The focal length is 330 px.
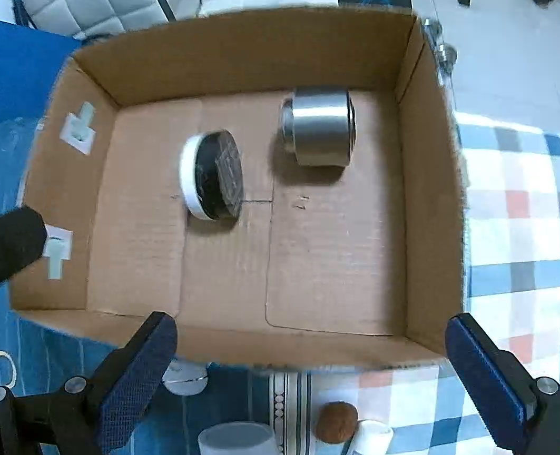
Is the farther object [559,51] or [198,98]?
[559,51]

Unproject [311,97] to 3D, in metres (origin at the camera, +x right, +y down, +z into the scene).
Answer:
(0.023, -0.100, 0.234)

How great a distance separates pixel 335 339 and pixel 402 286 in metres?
0.076

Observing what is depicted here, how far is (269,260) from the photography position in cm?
28.7

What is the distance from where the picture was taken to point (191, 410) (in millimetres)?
272

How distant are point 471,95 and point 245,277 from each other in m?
1.246

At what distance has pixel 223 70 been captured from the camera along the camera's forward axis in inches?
11.55

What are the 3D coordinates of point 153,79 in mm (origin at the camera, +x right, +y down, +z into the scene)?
(-138, -156, 303)

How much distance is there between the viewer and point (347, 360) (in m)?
0.174

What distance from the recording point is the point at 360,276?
0.271m

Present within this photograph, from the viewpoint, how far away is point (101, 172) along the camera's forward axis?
13.04 inches

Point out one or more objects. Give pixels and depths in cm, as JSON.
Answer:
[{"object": "brown nut", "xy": [335, 423], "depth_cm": 23.8}, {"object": "grey-white tape roll", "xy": [239, 452], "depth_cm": 20.8}]

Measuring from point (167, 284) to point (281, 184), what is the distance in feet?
0.475

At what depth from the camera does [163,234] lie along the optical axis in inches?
12.11

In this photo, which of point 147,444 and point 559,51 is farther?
point 559,51

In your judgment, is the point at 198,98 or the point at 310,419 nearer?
the point at 310,419

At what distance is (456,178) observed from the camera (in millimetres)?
170

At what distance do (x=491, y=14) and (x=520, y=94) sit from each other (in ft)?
1.789
